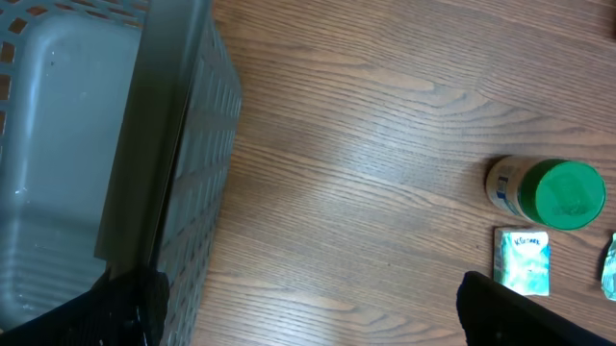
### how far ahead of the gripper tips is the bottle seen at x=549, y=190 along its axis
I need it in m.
I'd say 0.179 m.

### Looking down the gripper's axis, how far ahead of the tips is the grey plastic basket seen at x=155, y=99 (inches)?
The grey plastic basket seen at x=155, y=99: 1.0 in.

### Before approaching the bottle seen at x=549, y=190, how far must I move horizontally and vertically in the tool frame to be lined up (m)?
The sideways and vertical offset from the gripper's axis to the bottle seen at x=549, y=190 is 0.222 m to the right and 0.068 m down.

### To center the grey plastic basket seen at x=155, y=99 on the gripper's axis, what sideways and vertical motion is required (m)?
Move 0.047 m to the left and 0.050 m up.

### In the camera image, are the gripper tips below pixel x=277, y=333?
No.

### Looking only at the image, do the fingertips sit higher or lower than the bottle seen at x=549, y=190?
In the image, the fingertips appear lower than the bottle seen at x=549, y=190.

